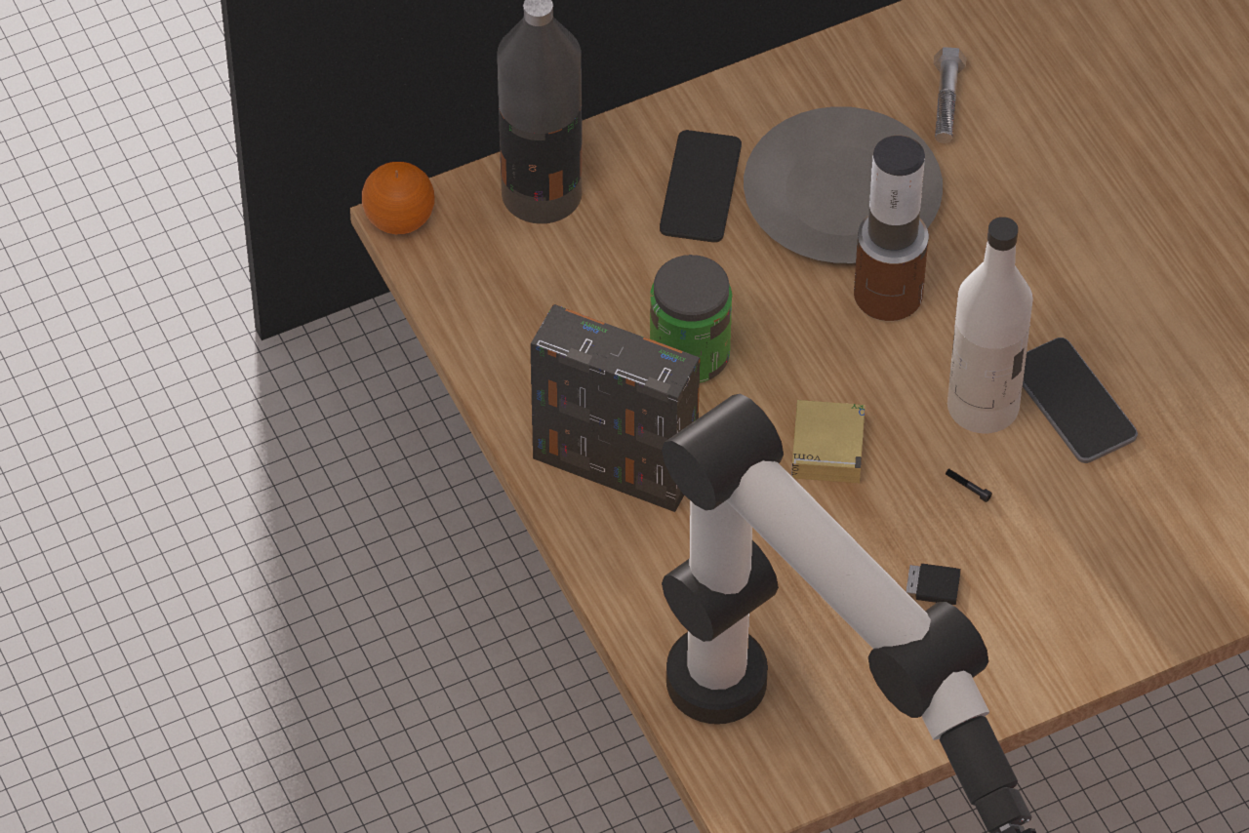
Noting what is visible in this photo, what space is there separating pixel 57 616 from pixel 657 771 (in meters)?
0.74

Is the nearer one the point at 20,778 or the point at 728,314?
the point at 728,314

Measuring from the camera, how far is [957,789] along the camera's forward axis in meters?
5.29

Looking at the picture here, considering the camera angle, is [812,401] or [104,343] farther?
[104,343]

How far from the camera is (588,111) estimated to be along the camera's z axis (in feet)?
18.40

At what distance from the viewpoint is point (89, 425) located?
5.59 metres

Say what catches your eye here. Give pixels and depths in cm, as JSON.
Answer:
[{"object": "can", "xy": [890, 276], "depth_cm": 483.4}, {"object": "box", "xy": [610, 404], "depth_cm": 465.5}]

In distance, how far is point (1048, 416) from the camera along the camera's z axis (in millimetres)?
4823

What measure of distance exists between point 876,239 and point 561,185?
0.36 metres

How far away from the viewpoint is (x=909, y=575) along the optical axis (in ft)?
15.44

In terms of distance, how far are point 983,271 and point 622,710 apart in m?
0.94

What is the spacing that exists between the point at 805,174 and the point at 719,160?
0.10 meters

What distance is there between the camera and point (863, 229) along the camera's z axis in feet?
15.86

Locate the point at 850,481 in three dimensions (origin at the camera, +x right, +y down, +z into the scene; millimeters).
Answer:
(234, 67, 4780)

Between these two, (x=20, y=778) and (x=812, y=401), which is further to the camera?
(x=20, y=778)

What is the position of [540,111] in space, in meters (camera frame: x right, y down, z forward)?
(-0.088, -0.319, 4.821)

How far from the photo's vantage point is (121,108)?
5874 millimetres

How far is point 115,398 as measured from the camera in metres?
5.61
